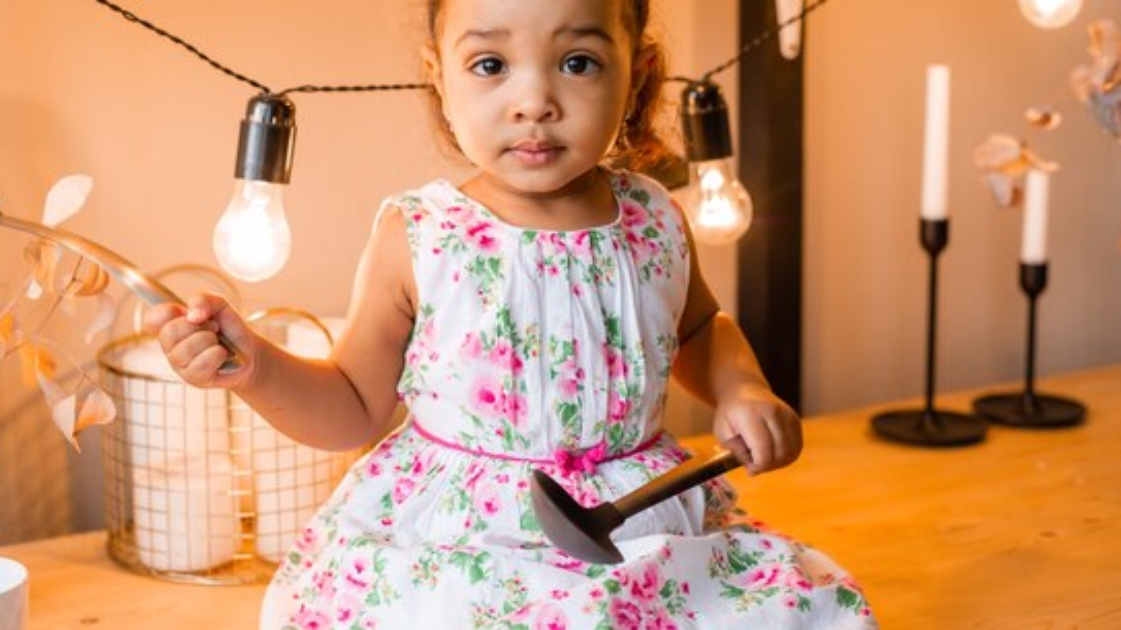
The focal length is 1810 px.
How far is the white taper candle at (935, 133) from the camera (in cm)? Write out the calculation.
Edges: (937, 64), (933, 220)
Real span ≈ 15.0 cm
Span in the image = √((937 - 933)² + (220 - 64)²) = 156 px
Depth = focal length × real span / span in the image = 1810 × 15.0 / 156 = 174.0 cm
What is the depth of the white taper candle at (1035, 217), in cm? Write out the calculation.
Edges: (1037, 169), (1033, 264)
Real span ≈ 9.6 cm
Span in the image = √((1037 - 1033)² + (264 - 169)²) = 95 px
Depth = focal length × real span / span in the image = 1810 × 9.6 / 95 = 182.9 cm
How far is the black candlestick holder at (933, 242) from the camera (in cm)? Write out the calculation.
Edges: (920, 218), (964, 446)
Real span ≈ 22.5 cm
Span in the image = √((964 - 920)² + (446 - 218)²) = 232 px
Depth = focal length × real span / span in the image = 1810 × 22.5 / 232 = 175.5 cm
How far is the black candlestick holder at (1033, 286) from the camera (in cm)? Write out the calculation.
Edges: (1047, 264), (993, 424)
Real span ≈ 17.0 cm
Span in the image = √((1047 - 993)² + (424 - 264)²) = 169 px
Depth = focal length × real span / span in the image = 1810 × 17.0 / 169 = 182.1 cm
